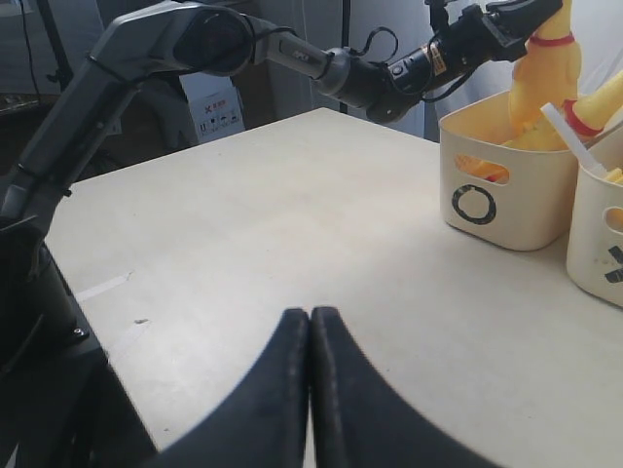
The spot at pixel (52, 352) is how far from the camera?
Options: 30.1 cm | 50.3 cm
50.3 cm
Is the distance from the camera to the spot at pixel (163, 120) greater than the distance to the spot at pixel (588, 150)?
Options: No | Yes
Yes
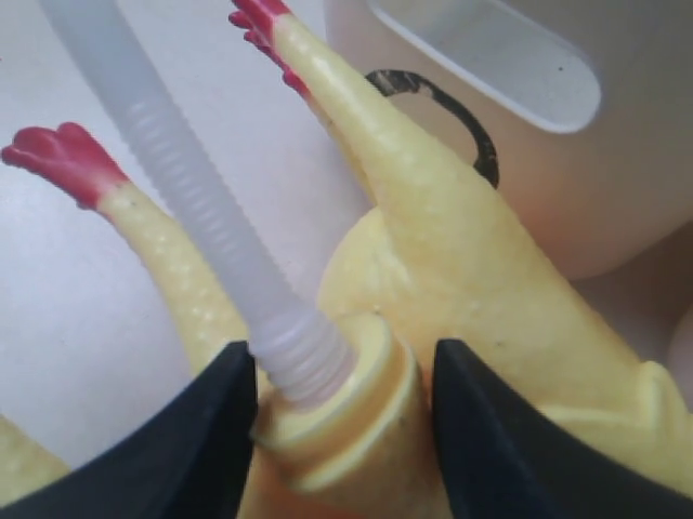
The spot at pixel (551, 121) is how far from the camera?
Options: 14.4 cm | 48.8 cm | 26.5 cm | 7.8 cm
14.4 cm
Is the distance from the camera to the spot at pixel (120, 280) greater than the distance to the spot at pixel (544, 88)?
Options: No | Yes
No
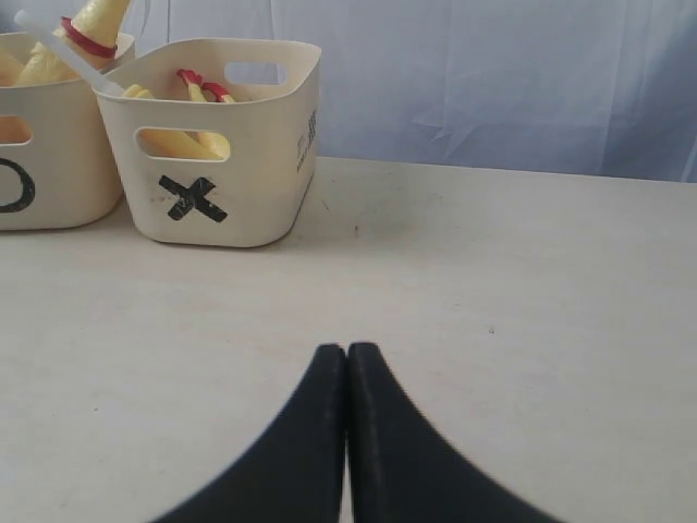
The spot at pixel (350, 402) is how far from the camera?
Options: 18.5 cm | 9.6 cm | 35.8 cm
9.6 cm
Is the distance from the camera to the spot at pixel (286, 466) greater than the distance to the spot at pixel (86, 267)?
Options: Yes | No
No
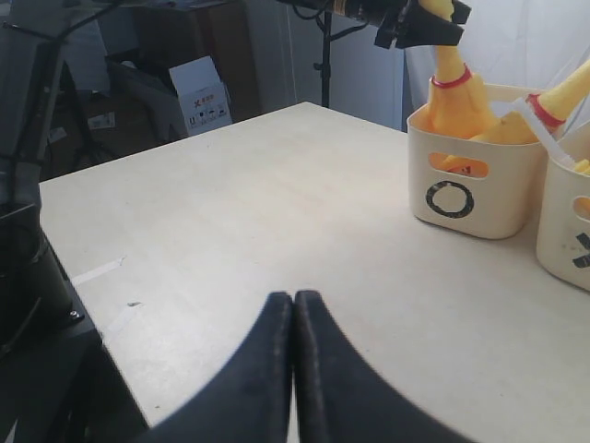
The spot at pixel (255, 16) is how far from the camera?
Options: 386.8 cm | 203.1 cm | 106.6 cm
203.1 cm
Is the distance from the camera to the spot at pixel (370, 398) greater than the distance to the spot at pixel (35, 117)?
Options: Yes | No
No
